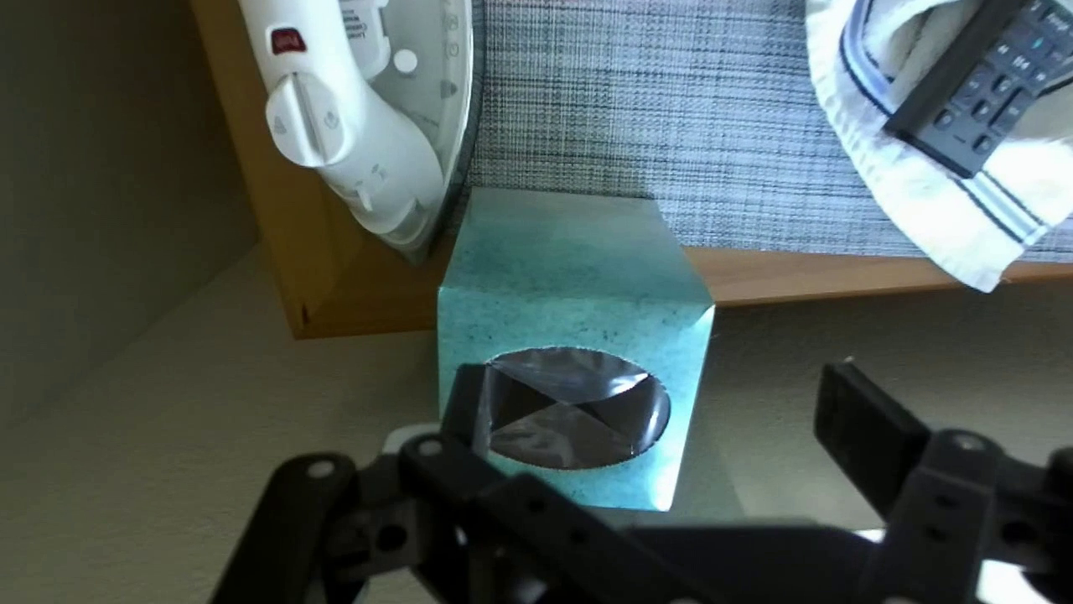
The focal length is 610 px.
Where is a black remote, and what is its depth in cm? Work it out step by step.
Position in the image: (1008, 57)
Edge pixels: (949, 47), (1026, 110)
Size in pixels = √((1026 - 949)² + (110 - 47)²) = 99 px
True size ≈ 4.6 cm
Depth = focal length · true size / size in pixels = 610 · 4.6 / 99 = 28.3 cm
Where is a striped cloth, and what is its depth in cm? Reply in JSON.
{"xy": [650, 97], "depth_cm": 33.5}
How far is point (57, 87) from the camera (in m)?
0.517
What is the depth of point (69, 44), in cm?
53.1
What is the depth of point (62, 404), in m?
0.479
